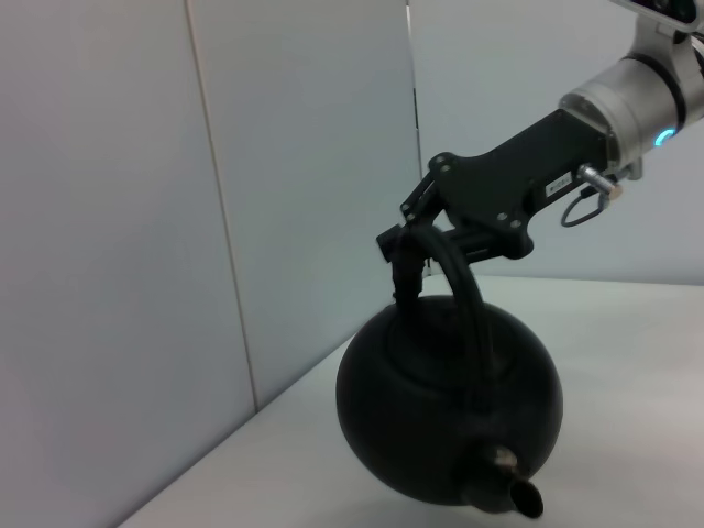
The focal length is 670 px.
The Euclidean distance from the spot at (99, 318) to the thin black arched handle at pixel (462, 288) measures 262 mm.
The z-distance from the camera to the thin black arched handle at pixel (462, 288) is 342 mm.
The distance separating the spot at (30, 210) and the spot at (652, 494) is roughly 438 mm.
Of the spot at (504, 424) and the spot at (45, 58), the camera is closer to the spot at (504, 424).
